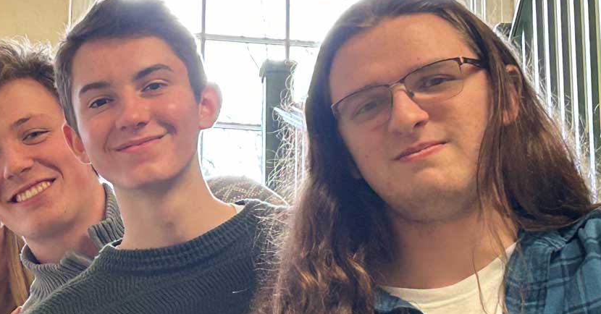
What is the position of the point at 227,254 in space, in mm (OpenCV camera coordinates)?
(-99, 131, 1727)

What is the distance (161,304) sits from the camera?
1.69 m

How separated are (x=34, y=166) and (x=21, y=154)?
0.03 m

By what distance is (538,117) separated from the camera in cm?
159

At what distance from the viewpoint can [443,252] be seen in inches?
60.4

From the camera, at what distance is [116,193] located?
1737 millimetres

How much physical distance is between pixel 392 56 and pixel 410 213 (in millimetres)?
187

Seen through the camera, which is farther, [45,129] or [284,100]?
[284,100]

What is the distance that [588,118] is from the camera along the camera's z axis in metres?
2.91

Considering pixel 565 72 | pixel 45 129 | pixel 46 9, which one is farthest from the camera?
pixel 46 9

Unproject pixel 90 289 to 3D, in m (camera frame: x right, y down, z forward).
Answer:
(-0.28, 0.18, 1.71)

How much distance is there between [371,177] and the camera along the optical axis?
5.02 feet

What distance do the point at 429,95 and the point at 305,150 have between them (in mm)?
232

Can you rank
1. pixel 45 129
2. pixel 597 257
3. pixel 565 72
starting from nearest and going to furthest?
1. pixel 597 257
2. pixel 45 129
3. pixel 565 72

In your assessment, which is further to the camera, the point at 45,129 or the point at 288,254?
the point at 45,129

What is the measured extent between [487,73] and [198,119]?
0.41 meters

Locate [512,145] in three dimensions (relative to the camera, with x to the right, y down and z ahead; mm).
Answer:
(249, -13, 1552)

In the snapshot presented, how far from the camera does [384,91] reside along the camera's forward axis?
1524 millimetres

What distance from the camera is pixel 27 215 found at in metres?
1.90

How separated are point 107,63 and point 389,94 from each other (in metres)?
0.42

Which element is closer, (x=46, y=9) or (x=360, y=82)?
(x=360, y=82)

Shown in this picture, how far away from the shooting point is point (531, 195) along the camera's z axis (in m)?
1.55

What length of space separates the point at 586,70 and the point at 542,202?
4.85ft
